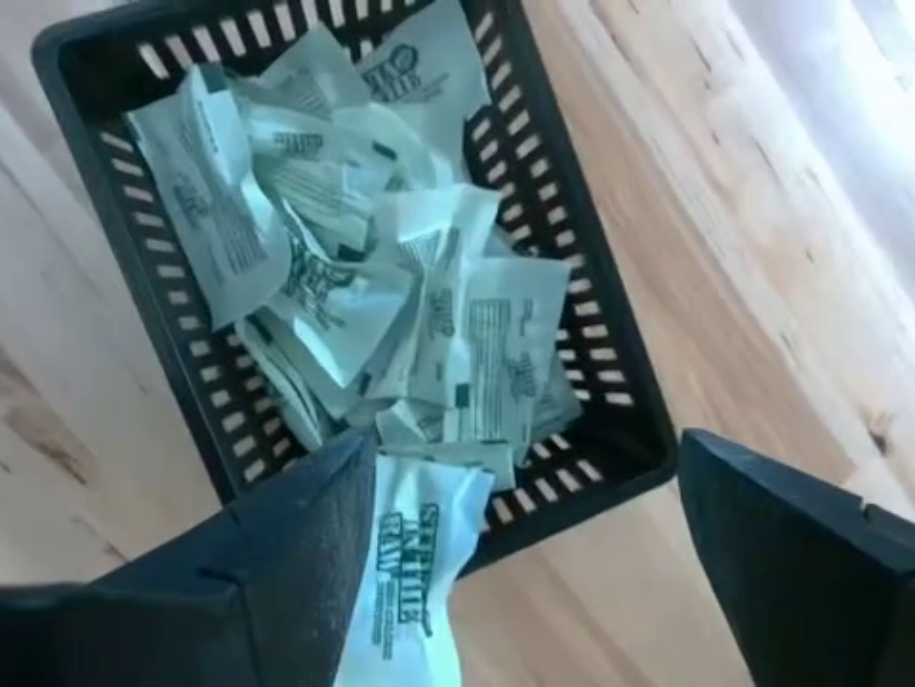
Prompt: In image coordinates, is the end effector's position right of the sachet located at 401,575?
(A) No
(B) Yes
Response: B

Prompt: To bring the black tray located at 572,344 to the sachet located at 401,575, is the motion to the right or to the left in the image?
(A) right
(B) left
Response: B

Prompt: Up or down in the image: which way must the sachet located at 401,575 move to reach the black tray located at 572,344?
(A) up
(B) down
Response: A

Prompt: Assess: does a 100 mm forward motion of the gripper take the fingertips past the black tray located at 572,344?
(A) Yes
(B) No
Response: A

